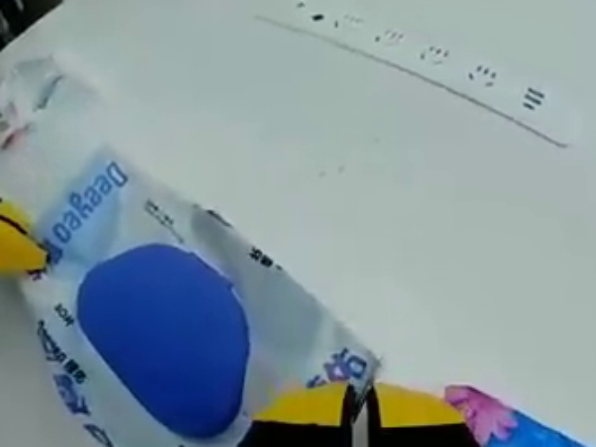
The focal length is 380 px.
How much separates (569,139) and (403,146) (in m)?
0.124

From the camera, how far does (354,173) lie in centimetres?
21.5

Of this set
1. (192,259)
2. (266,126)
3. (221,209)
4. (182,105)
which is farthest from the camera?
(182,105)

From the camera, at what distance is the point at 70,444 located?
154 millimetres

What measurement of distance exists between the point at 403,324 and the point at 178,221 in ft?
0.422

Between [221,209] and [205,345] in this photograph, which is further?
[221,209]

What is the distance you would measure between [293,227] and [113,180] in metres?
0.115

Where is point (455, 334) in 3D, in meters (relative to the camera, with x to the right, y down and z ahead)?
(0.072, 0.053, 0.161)

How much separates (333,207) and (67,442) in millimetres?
205

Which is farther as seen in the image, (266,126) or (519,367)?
(266,126)

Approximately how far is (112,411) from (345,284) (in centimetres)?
13.7

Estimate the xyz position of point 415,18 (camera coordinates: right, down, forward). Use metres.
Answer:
(0.101, -0.186, 0.295)

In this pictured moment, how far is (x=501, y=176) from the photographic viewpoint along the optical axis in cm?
20.0

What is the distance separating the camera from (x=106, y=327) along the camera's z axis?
175mm

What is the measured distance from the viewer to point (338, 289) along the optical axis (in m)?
0.181

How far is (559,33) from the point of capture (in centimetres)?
27.5

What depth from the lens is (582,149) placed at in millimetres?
202

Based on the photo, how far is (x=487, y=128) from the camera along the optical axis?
22.0 cm

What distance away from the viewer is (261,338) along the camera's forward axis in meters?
0.163

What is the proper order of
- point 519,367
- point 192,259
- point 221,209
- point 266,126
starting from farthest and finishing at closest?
point 266,126, point 221,209, point 192,259, point 519,367

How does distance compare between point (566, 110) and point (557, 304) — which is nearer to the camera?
point (557, 304)

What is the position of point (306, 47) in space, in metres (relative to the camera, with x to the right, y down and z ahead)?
(0.003, -0.143, 0.287)

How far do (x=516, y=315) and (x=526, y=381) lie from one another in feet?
0.113
